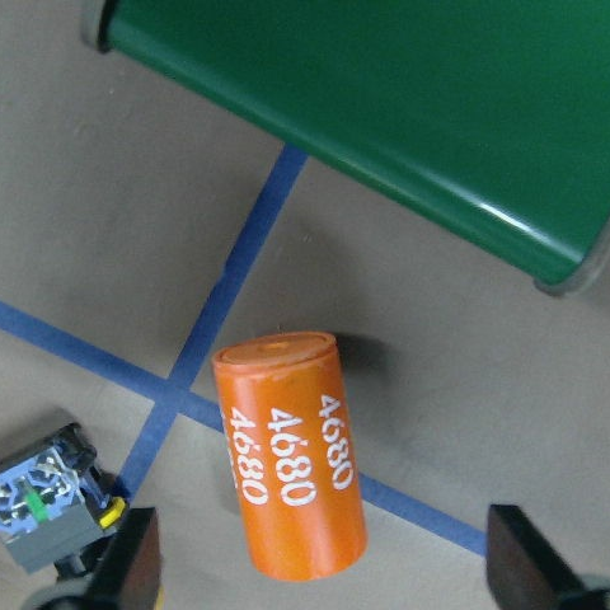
- left or right from the gripper to the orange cylinder at pixel (281, 388): left
- forward gap from the jaw tips along the gripper's pointing direction to the orange cylinder at pixel (281, 388): 3.6 centimeters
